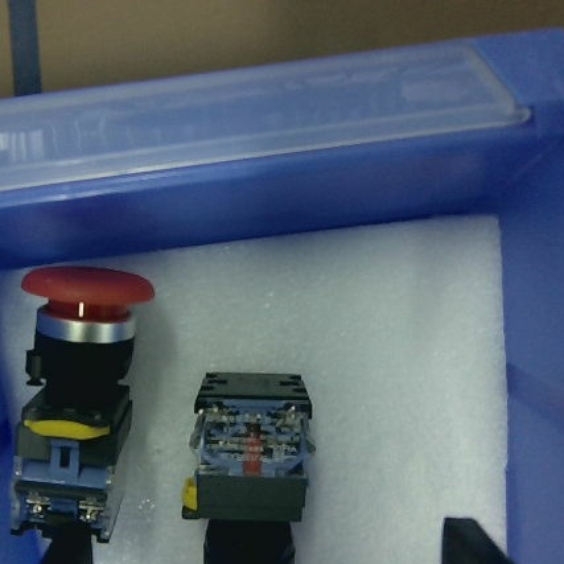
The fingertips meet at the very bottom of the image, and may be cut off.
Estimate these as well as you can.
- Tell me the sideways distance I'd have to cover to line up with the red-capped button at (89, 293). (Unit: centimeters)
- 4.8 cm to the left
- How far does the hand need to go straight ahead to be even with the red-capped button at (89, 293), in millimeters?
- 21 mm
